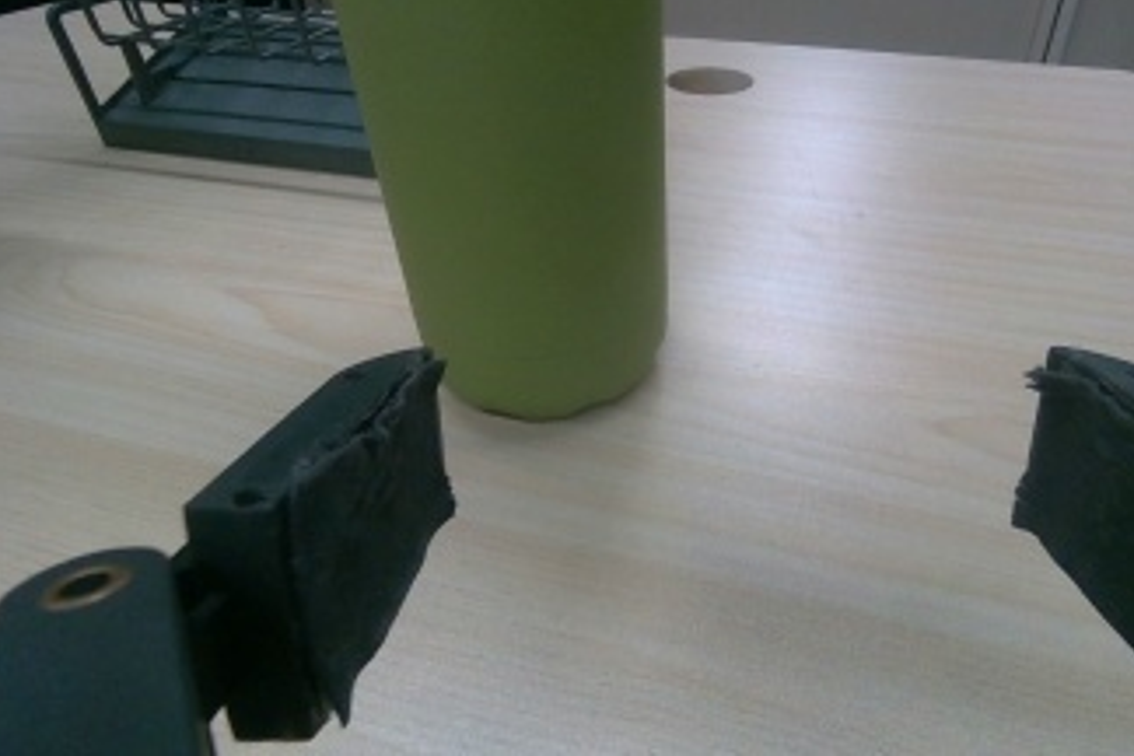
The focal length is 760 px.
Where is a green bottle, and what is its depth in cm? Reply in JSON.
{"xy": [498, 8], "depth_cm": 14.6}
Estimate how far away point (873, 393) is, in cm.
21.8
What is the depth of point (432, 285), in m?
0.192
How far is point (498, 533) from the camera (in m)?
0.177
